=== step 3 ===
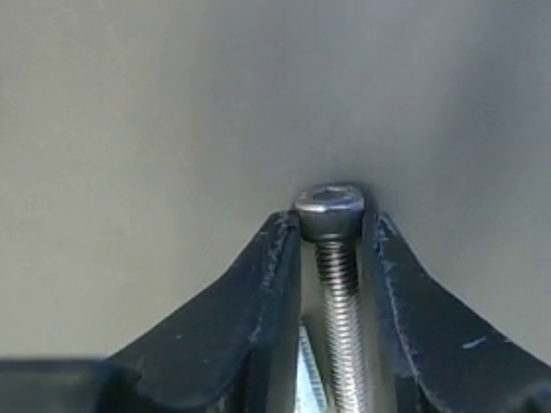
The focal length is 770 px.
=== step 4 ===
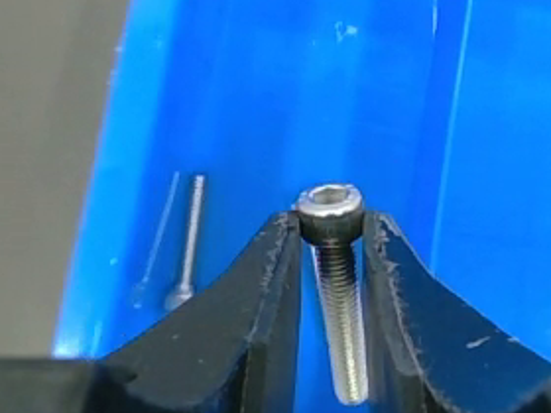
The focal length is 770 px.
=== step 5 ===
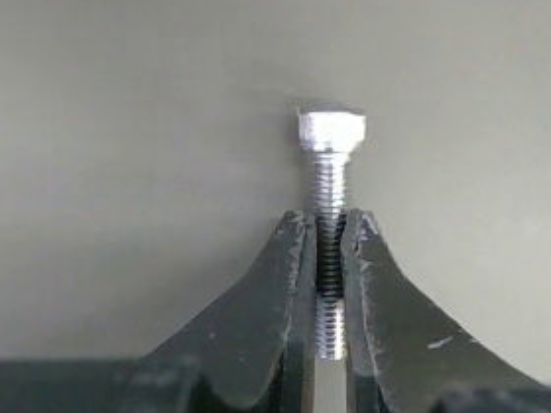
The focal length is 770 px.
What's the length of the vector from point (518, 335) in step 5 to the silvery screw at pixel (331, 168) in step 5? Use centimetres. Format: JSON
{"estimate_cm": 5.4}

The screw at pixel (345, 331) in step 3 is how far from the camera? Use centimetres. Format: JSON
{"estimate_cm": 15.5}

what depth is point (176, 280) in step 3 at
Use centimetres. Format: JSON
{"estimate_cm": 15.9}

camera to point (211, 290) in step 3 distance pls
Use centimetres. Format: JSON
{"estimate_cm": 10.5}

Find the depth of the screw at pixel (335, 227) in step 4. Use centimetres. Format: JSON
{"estimate_cm": 14.6}

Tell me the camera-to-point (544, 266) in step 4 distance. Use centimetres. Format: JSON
{"estimate_cm": 27.0}

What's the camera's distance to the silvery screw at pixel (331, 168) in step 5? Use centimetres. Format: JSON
{"estimate_cm": 14.7}

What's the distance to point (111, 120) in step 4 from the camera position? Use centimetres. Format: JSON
{"estimate_cm": 19.9}

